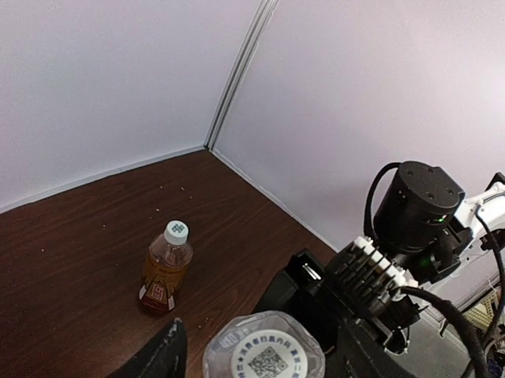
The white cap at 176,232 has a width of 3.1 centimeters.
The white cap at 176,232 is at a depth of 32.8 centimeters.
